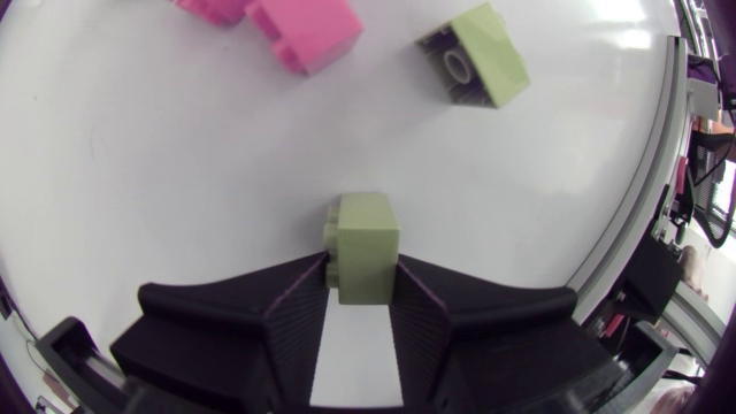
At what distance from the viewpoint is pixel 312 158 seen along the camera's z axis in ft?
0.333

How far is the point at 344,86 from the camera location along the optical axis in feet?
0.310

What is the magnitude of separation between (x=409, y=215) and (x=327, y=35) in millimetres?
82

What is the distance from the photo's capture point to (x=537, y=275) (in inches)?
5.68

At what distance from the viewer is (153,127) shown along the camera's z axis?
87 mm

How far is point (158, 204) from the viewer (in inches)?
3.86

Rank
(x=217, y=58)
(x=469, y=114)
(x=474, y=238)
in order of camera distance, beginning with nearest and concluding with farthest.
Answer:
(x=217, y=58)
(x=469, y=114)
(x=474, y=238)

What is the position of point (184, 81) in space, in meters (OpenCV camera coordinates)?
(-0.071, -0.044, 0.084)

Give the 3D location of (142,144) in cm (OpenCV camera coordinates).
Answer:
(-9.9, -2.0, 8.8)

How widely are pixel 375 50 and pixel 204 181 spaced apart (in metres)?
0.089

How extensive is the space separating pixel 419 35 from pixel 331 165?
0.213 feet

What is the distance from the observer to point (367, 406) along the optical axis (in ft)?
0.569

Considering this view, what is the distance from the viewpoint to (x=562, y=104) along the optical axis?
107 millimetres

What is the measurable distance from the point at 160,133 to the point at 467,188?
0.466 feet

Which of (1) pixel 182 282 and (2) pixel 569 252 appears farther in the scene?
(2) pixel 569 252

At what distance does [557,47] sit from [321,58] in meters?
0.131

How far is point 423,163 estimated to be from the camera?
108 millimetres

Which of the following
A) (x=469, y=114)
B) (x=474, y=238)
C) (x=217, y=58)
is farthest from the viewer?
(x=474, y=238)

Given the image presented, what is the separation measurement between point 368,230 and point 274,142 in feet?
0.166

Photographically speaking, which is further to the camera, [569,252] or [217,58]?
[569,252]

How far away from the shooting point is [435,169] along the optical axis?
0.360 ft

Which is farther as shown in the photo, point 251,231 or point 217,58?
point 251,231

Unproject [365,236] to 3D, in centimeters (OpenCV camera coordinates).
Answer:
(0.3, 1.6, 8.2)
